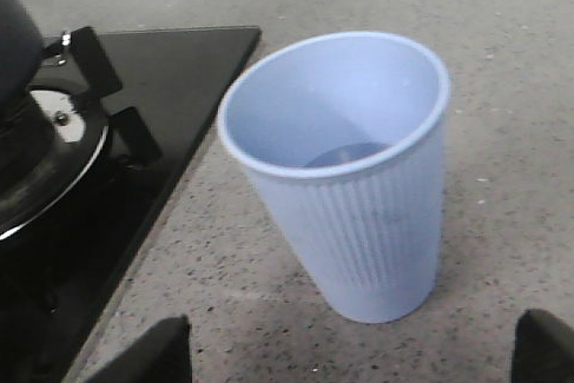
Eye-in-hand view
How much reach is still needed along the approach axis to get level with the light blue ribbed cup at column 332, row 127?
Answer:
5.5 inches along the approach axis.
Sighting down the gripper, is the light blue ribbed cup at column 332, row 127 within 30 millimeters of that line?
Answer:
yes
